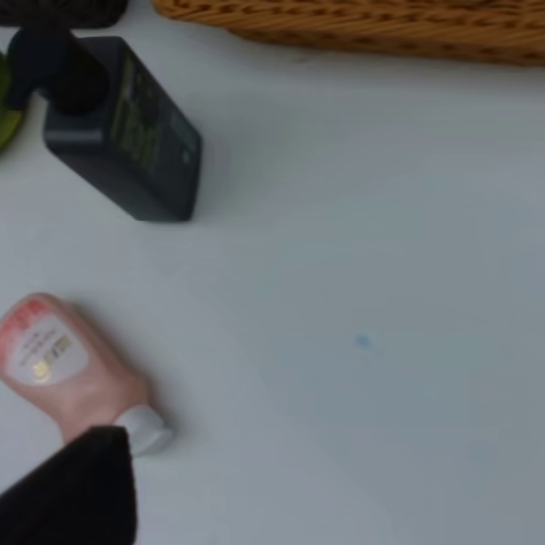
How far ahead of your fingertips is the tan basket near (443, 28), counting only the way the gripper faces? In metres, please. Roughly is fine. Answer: 0.30m from the fingertips.
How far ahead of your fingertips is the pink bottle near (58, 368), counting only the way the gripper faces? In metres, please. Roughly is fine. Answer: 0.23m from the fingertips.
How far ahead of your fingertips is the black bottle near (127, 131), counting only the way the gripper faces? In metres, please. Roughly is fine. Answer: 0.26m from the fingertips.
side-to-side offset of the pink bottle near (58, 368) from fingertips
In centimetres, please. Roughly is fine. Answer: For the pink bottle near (58, 368): 16cm left.
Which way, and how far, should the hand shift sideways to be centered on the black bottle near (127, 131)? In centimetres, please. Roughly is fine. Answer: For the black bottle near (127, 131): 12cm left.
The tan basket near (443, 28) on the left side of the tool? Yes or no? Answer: no
